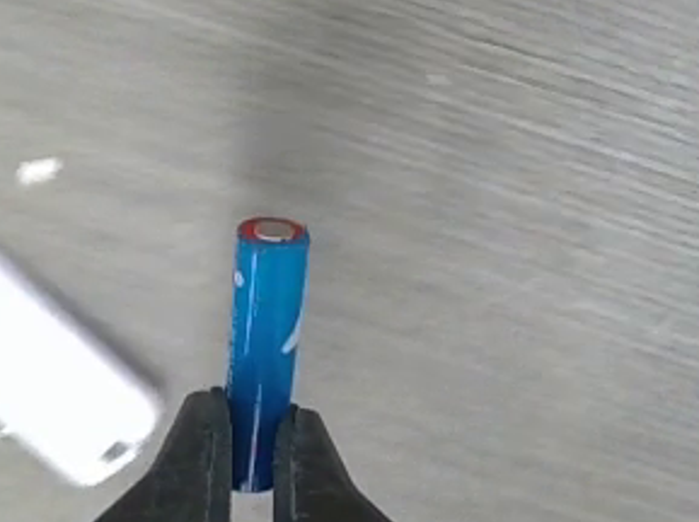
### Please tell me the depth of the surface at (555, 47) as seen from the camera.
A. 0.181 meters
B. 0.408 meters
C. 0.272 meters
A. 0.181 meters

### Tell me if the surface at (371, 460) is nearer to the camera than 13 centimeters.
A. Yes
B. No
B. No

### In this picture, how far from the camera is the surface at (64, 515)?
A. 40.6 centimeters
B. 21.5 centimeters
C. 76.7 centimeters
B. 21.5 centimeters

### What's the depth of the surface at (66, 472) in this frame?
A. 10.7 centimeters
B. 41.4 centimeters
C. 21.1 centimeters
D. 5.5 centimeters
C. 21.1 centimeters

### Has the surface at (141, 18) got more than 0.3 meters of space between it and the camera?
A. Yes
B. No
B. No

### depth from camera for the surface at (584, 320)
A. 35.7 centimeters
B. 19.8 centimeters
B. 19.8 centimeters

